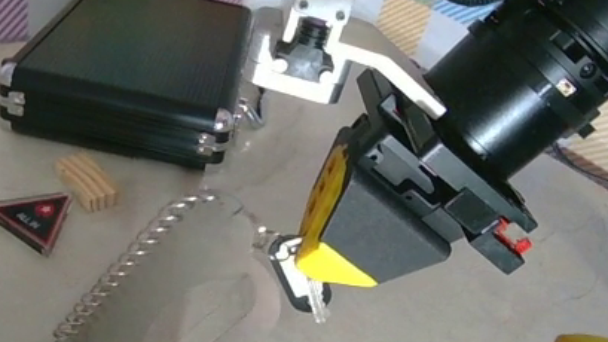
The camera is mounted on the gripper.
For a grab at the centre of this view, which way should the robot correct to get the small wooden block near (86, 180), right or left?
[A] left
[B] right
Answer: A
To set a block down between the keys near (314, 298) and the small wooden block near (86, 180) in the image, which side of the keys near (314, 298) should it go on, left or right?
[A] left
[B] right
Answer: A
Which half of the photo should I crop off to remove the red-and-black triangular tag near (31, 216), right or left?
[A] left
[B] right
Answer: A
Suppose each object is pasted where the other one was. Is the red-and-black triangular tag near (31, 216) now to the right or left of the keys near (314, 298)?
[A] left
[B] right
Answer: B
